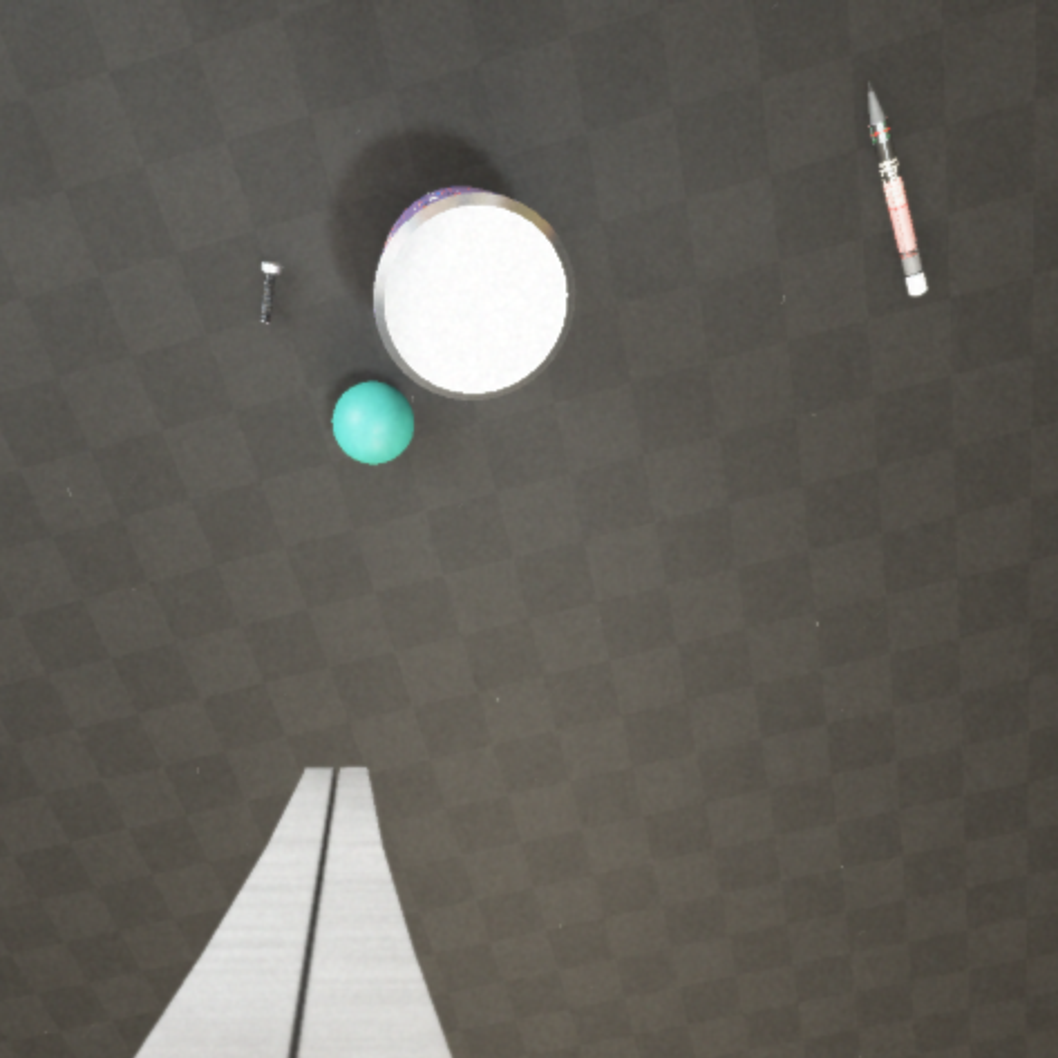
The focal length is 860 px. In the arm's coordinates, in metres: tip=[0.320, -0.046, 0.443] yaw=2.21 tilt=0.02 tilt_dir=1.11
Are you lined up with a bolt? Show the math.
Bolt: at (269, 287)
Going straight down, the gripper lands at: (393, 323)
Error right in the image ≈ -0.058 m
Error up in the image ≈ 0.019 m
Image right, in the arm's axes = (cos(yaw), sin(yaw)) = (cos(2.21), sin(2.21)) = (-0.597, 0.803)
Image up, in the arm's axes = (-sin(yaw), cos(yaw)) = (-0.803, -0.597)
Move = error right · image right + error up · image up = -0.058 · (-0.597, 0.803) + 0.019 · (-0.803, -0.597) = (0.019, -0.058) m
New position = tip + move = (0.320, -0.046) + (0.019, -0.058) = (0.339, -0.104) m
Distance to move = √(0.019² + (-0.058)²) = 0.061 m
Lined up (within 0.02 m)? 0.061 ≥ 0.02, so no
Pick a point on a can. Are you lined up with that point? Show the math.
Can: at (473, 294)
Going straight down, the gripper lands at: (393, 323)
Error right in the image ≈ 0.031 m
Error up in the image ≈ 0.028 m
Image right, in the arm's axes = (cos(yaw), sin(yaw)) = (cos(2.21), sin(2.21)) = (-0.597, 0.803)
Image up, in the arm's axes = (-sin(yaw), cos(yaw)) = (-0.803, -0.597)
Move = error right · image right + error up · image up = 0.031 · (-0.597, 0.803) + 0.028 · (-0.803, -0.597) = (-0.041, 0.008) m
New position = tip + move = (0.320, -0.046) + (-0.041, 0.008) = (0.279, -0.038) m
Distance to move = √((-0.041)² + 0.008²) = 0.042 m
Lined up (within 0.02 m)? 0.042 ≥ 0.02, so no
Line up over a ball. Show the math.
Ball: at (372, 421)
Going straight down, the gripper lands at: (393, 323)
Error right in the image ≈ -0.010 m
Error up in the image ≈ -0.039 m
Image right, in the arm's axes = (cos(yaw), sin(yaw)) = (cos(2.21), sin(2.21)) = (-0.597, 0.803)
Image up, in the arm's axes = (-sin(yaw), cos(yaw)) = (-0.803, -0.597)
Move = error right · image right + error up · image up = -0.010 · (-0.597, 0.803) + (-0.039) · (-0.803, -0.597) = (0.037, 0.015) m
New position = tip + move = (0.320, -0.046) + (0.037, 0.015) = (0.357, -0.031) m
Distance to move = √(0.037² + 0.015²) = 0.040 m
Lined up before moving (within 0.02 m)? 0.040 ≥ 0.02, so no
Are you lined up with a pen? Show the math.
Pen: at (895, 195)
Going straight down, the gripper lands at: (393, 323)
Error right in the image ≈ 0.232 m
Error up in the image ≈ 0.056 m
Image right, in the arm's axes = (cos(yaw), sin(yaw)) = (cos(2.21), sin(2.21)) = (-0.597, 0.803)
Image up, in the arm's axes = (-sin(yaw), cos(yaw)) = (-0.803, -0.597)
Move = error right · image right + error up · image up = 0.232 · (-0.597, 0.803) + 0.056 · (-0.803, -0.597) = (-0.183, 0.153) m
New position = tip + move = (0.320, -0.046) + (-0.183, 0.153) = (0.137, 0.107) m
Distance to move = √((-0.183)² + 0.153²) = 0.239 m
Lined up (within 0.02 m)? 0.239 ≥ 0.02, so no
